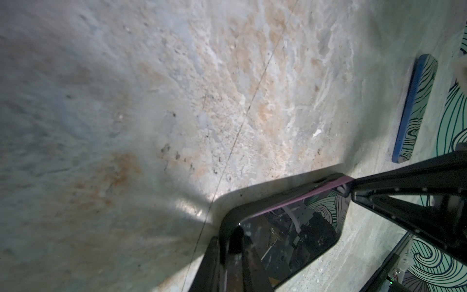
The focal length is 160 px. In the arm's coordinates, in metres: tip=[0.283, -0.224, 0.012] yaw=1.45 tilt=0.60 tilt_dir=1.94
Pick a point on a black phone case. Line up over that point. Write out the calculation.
Black phone case: at (227, 219)
Spot straight below the gripper: (228, 245)
Error right in the image: about 0.003 m
Error up in the image: about 0.011 m
Image right, in the arm's axes = (cos(yaw), sin(yaw)) = (cos(1.45), sin(1.45)) = (0.121, 0.993)
Image up, in the arm's axes = (-sin(yaw), cos(yaw)) = (-0.993, 0.121)
Move = error right * image right + error up * image up = 0.003 * (0.121, 0.993) + 0.011 * (-0.993, 0.121) = (-0.011, 0.004) m
Target = tip + move = (0.283, -0.224) + (-0.011, 0.004) = (0.272, -0.220) m
Length of the move = sqrt((-0.011)^2 + 0.004^2) = 0.012 m
Lined up already (within 0.02 m)? 0.012 < 0.02, so yes
